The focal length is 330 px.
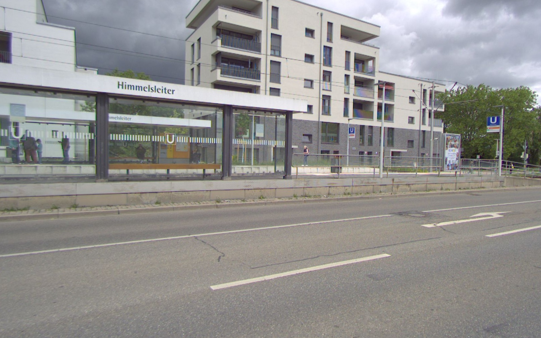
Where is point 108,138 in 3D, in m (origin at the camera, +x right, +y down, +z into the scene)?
(-4.41, -0.81, 9.01)

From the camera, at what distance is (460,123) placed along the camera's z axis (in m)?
69.7

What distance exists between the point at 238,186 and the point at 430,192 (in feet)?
30.8

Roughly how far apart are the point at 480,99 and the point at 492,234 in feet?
247

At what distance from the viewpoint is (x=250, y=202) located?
10465mm

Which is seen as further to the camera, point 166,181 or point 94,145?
point 166,181

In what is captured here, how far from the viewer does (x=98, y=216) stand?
8286 millimetres

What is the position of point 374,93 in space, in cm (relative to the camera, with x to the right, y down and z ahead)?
(1413, -992, 4436)

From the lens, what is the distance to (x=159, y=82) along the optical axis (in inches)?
366

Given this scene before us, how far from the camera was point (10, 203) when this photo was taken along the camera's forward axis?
26.0ft

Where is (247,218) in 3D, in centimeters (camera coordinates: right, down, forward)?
(-58, 121, 836)

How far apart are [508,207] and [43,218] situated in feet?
44.0

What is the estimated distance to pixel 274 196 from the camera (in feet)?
37.7

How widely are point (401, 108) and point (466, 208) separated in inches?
1582

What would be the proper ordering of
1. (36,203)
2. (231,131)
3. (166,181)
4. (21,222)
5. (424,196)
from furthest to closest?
(424,196) > (231,131) > (166,181) > (36,203) > (21,222)

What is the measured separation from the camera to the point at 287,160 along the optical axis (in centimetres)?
1179

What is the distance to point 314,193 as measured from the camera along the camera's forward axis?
1245cm

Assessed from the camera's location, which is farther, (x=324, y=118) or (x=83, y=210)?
(x=324, y=118)

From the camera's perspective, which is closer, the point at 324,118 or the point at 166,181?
the point at 166,181

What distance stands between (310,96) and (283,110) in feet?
93.5

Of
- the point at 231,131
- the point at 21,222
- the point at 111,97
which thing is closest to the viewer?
the point at 21,222

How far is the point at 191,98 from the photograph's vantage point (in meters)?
9.76

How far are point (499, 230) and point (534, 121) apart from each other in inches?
3421
